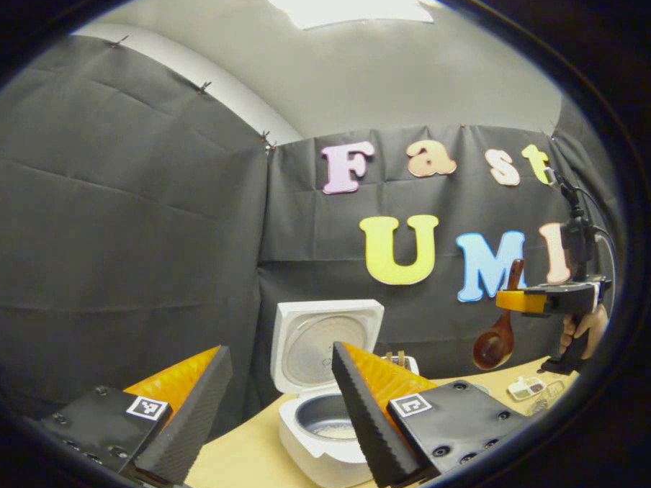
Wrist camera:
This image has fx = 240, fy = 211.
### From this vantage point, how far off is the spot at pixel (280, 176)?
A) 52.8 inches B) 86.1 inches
A)

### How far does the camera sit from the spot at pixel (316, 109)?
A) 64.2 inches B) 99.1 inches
B)

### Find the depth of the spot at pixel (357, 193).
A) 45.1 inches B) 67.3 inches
A)

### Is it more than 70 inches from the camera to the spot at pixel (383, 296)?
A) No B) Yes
A)

